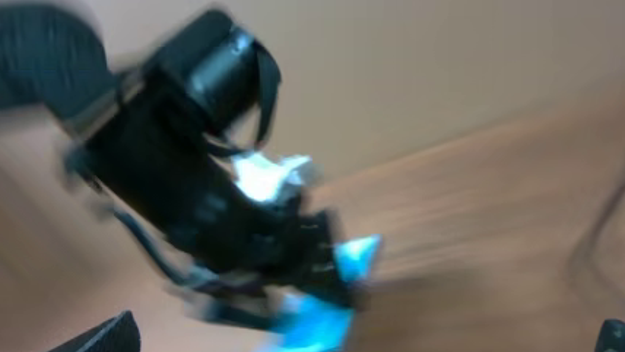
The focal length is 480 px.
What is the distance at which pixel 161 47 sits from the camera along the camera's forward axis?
0.966ft

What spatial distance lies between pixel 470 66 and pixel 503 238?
0.854ft

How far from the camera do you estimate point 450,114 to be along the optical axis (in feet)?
2.019

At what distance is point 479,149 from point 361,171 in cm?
19.3

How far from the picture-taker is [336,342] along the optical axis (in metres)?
0.340

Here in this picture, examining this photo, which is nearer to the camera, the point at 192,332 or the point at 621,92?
the point at 621,92

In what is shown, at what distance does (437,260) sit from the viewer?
0.424 m

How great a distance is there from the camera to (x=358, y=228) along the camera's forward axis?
55.8cm

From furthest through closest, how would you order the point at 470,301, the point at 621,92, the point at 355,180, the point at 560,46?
the point at 355,180 > the point at 560,46 > the point at 621,92 > the point at 470,301

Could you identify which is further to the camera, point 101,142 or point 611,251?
point 611,251

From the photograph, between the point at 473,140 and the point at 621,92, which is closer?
the point at 621,92

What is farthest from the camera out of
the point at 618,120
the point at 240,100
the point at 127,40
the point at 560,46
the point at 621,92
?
the point at 127,40

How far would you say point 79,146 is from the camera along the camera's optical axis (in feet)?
0.889

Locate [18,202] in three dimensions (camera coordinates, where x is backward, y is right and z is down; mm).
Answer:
(-1031, -592, 53)

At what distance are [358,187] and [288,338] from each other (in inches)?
12.41

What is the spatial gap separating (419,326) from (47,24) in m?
0.314

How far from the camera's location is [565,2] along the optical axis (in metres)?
0.496

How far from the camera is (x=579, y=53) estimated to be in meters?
0.517

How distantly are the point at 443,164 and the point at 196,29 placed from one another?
0.370 metres

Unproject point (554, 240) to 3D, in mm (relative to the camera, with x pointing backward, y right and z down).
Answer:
(-361, 195, 52)

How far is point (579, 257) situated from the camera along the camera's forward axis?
33.1 cm

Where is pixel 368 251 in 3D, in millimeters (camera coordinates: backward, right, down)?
(-444, 54, 71)

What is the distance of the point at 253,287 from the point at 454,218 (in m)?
0.237
